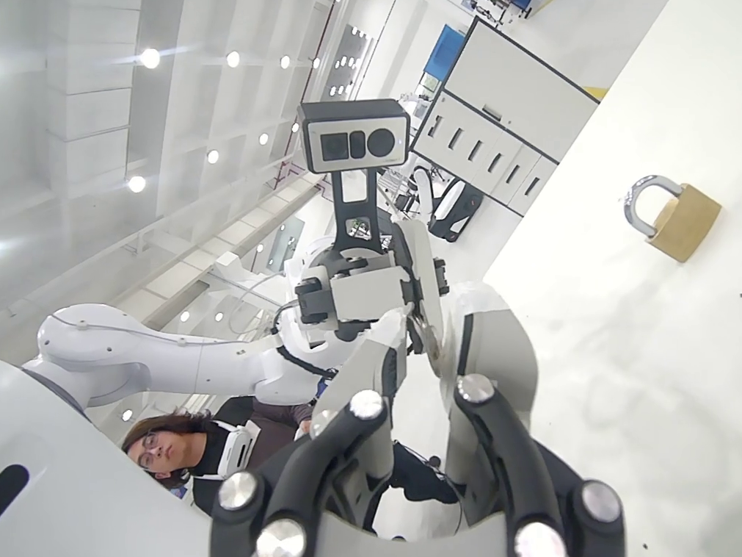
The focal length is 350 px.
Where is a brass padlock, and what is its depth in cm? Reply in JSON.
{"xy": [684, 222], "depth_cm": 23.3}
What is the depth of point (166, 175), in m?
3.930
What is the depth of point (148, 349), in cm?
49.5
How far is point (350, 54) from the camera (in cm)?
566.8
